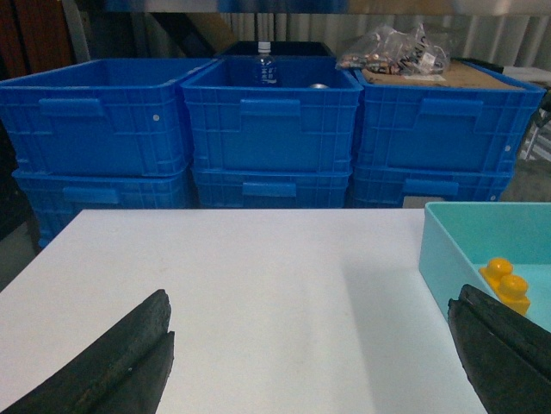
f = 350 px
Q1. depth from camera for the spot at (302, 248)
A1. about 54.2 cm

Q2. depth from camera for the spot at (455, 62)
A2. about 91.5 cm

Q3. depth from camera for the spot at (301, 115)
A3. about 60.9 cm

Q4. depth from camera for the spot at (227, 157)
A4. about 65.7 cm

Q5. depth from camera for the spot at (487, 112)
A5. about 62.2 cm

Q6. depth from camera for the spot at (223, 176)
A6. about 67.4 cm

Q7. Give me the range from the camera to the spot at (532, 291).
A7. about 45.3 cm

